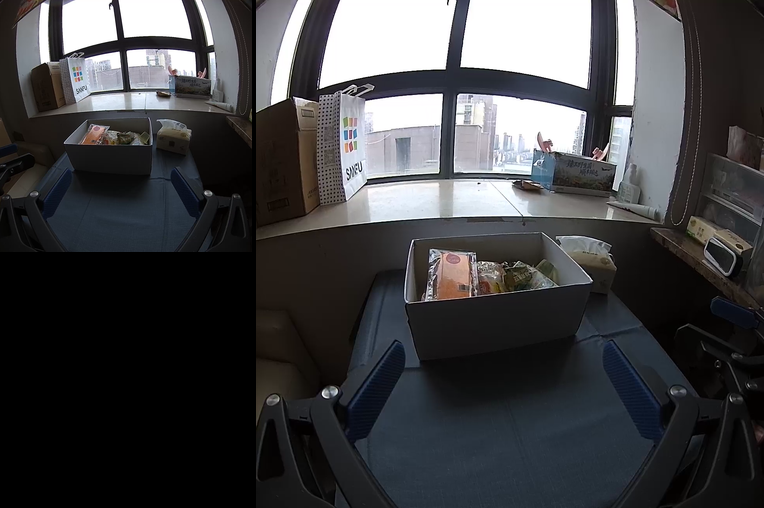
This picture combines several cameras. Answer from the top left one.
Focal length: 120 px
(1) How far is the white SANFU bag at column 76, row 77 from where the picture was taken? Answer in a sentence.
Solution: The distance from the camera to the white SANFU bag at column 76, row 77 is 92.0 cm.
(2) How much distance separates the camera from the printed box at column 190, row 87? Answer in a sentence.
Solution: Looking through the camera, the printed box at column 190, row 87 is about 74.6 cm away.
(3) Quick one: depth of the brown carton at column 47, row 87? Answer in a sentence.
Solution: Measured from the camera, the brown carton at column 47, row 87 is 75.6 cm away.
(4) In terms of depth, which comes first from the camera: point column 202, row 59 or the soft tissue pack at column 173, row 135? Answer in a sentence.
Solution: Looking at point column 202, row 59 and the soft tissue pack at column 173, row 135, the camera sits closer to the soft tissue pack at column 173, row 135.
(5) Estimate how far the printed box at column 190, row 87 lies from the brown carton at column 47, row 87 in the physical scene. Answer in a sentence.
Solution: In the real scene, the brown carton at column 47, row 87 and the printed box at column 190, row 87 are separated by 108.4 cm, point to point.
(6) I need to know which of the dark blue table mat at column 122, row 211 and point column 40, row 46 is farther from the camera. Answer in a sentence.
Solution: Between the dark blue table mat at column 122, row 211 and point column 40, row 46, the greater distance from the camera belongs to point column 40, row 46.
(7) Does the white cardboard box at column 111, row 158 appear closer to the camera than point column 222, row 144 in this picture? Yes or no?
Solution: Yes
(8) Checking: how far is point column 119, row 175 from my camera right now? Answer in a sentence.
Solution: Along the camera's viewing axis, point column 119, row 175 is 37.7 cm out.
